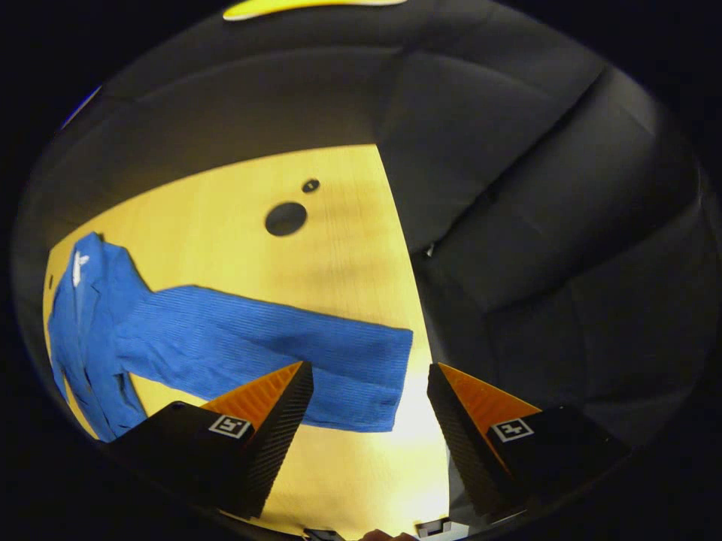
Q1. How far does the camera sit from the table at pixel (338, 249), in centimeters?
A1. Close to 26.6 centimeters.

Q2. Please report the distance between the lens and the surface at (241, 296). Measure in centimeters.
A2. Roughly 24.3 centimeters.

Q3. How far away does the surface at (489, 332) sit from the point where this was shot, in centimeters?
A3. Maybe 66.7 centimeters.

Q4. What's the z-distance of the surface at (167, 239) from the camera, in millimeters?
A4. Roughly 270 millimeters.

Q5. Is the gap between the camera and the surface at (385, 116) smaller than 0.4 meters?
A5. yes

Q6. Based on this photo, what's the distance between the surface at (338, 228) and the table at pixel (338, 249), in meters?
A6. Estimated: 0.031 meters.

